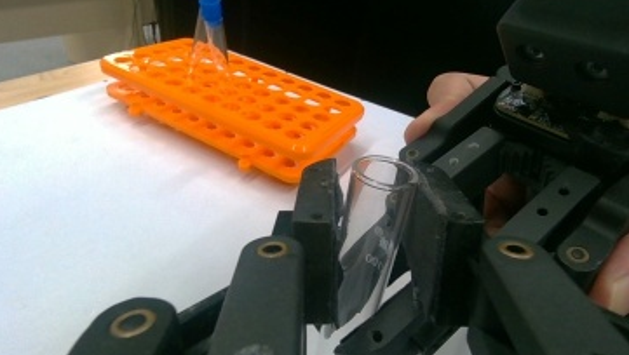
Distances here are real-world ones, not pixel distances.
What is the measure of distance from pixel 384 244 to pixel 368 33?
3.435 feet

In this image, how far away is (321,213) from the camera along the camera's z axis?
80mm

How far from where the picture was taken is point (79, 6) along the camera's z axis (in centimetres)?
151.1

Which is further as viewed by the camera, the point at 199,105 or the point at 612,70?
the point at 199,105

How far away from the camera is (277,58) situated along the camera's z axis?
131.0cm

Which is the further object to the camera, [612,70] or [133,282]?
[133,282]

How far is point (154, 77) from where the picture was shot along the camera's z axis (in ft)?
1.208

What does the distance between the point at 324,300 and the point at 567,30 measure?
0.303ft

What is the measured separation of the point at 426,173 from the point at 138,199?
0.262 meters

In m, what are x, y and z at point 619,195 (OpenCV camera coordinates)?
(0.082, 0.005, 0.097)

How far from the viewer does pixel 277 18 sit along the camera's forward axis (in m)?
1.236

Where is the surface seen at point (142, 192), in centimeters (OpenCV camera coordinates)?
(-13.6, 1.2, 30.5)

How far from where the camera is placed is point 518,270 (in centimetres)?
6.2

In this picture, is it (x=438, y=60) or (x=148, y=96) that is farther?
(x=438, y=60)

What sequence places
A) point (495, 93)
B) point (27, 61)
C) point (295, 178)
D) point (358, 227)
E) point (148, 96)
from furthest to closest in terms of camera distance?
point (27, 61) → point (148, 96) → point (295, 178) → point (495, 93) → point (358, 227)

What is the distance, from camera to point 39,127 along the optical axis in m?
0.355

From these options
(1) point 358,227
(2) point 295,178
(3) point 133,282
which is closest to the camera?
(1) point 358,227

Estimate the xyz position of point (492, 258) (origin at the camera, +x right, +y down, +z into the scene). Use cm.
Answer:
(3.2, 1.5, 6.6)

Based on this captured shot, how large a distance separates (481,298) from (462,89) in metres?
0.115

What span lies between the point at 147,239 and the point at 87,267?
39 millimetres

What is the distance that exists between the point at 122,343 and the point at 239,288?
0.058ft

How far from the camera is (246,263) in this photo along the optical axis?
6.8cm

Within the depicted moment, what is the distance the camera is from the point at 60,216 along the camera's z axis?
0.891 feet
